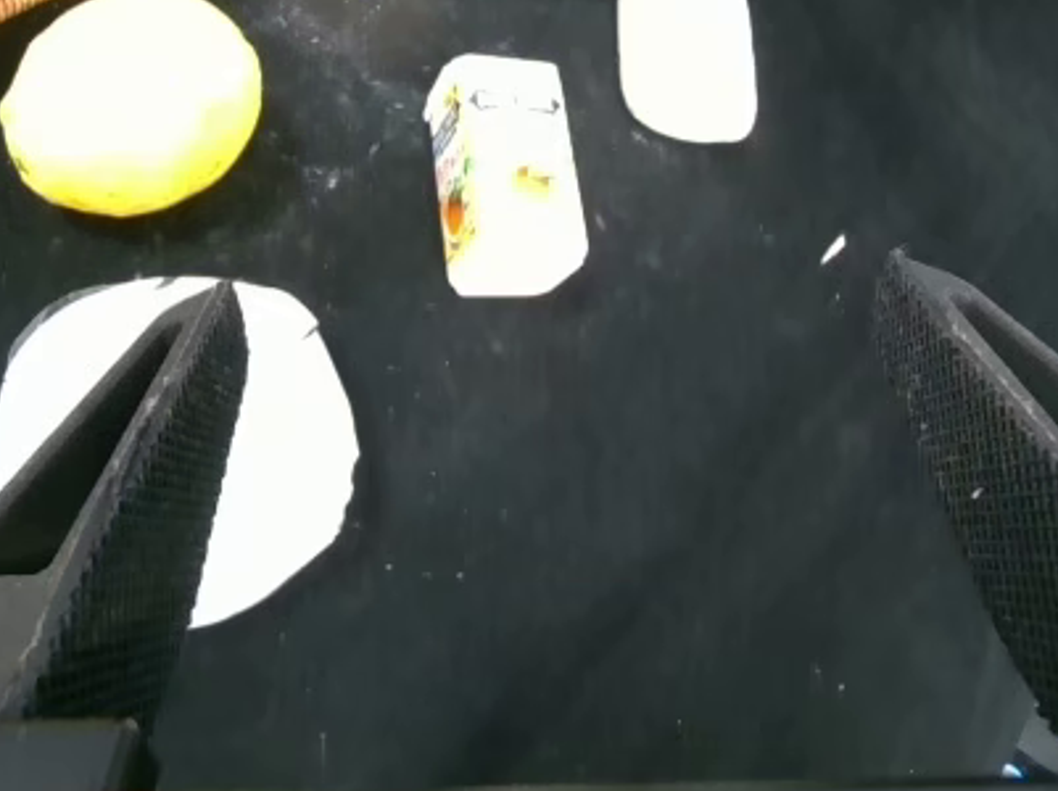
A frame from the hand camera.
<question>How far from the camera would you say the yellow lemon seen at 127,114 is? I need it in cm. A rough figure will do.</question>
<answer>25 cm</answer>
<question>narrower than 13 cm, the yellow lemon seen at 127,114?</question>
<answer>Yes</answer>
